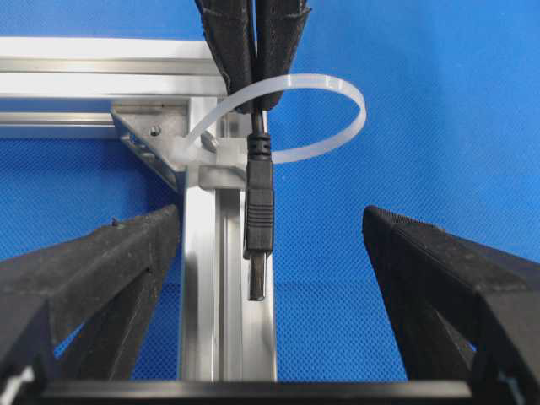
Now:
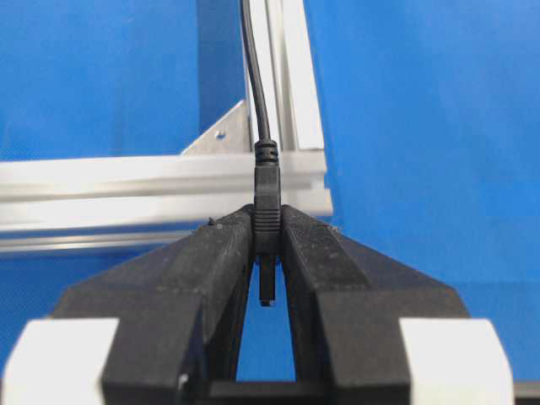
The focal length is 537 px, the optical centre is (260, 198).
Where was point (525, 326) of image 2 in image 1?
out of view
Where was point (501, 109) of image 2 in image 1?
out of view
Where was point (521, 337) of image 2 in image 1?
out of view
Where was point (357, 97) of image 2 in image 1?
out of view
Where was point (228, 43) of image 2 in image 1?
out of view
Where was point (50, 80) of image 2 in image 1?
out of view
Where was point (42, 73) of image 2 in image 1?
out of view
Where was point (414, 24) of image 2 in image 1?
out of view
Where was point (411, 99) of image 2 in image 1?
out of view
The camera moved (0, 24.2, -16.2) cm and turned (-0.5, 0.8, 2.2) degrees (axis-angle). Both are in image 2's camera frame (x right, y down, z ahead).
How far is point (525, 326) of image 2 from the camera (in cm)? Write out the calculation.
Same point in image 1: out of view, so can't triangulate
Estimated depth ≈ 22.7 cm
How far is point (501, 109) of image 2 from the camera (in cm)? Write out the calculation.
Same point in image 1: out of view, so can't triangulate
Estimated depth ≈ 28.3 cm
